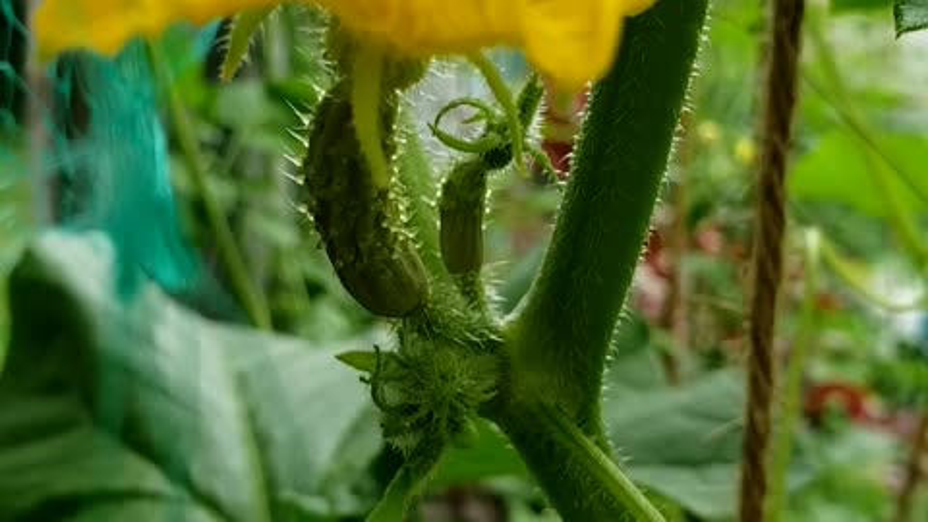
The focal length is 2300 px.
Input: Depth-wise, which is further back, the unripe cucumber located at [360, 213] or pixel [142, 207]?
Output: pixel [142, 207]
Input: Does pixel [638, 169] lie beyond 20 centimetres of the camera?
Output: Yes.
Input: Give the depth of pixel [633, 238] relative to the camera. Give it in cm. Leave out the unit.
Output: 32.7
